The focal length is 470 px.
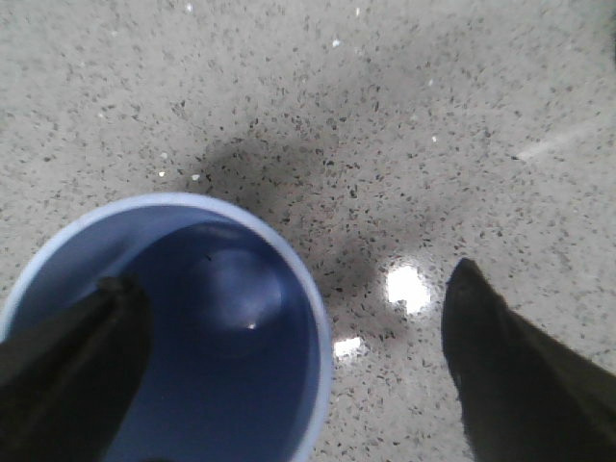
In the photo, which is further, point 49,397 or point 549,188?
point 549,188

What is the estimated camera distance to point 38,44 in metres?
0.225

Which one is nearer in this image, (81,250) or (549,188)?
(81,250)

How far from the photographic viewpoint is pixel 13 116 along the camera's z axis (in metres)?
0.222

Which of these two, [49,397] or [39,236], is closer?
[49,397]

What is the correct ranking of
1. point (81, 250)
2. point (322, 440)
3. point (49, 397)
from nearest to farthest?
point (49, 397), point (81, 250), point (322, 440)

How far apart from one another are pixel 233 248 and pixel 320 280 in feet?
0.137

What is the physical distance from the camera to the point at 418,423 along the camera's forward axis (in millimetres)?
210

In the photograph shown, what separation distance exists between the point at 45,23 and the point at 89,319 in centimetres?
20.1

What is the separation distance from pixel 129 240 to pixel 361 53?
0.465 ft

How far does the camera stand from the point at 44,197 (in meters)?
0.219

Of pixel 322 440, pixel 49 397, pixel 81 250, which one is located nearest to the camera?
pixel 49 397

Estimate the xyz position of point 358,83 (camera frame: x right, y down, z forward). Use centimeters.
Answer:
(2.3, -5.9, 22.3)

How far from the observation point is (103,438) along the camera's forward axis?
8.6 cm

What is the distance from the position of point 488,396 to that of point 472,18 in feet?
0.626

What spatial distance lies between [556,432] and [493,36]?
0.199 metres

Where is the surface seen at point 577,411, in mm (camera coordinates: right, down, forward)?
(37, 28, 66)

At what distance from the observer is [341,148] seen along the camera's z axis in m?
0.220

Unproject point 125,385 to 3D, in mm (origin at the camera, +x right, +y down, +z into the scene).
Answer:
(-36, 34, 93)

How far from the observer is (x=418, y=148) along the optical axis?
0.219 metres

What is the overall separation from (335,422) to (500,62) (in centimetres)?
18.1

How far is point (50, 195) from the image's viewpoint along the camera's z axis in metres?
0.219

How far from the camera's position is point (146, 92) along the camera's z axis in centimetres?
22.3
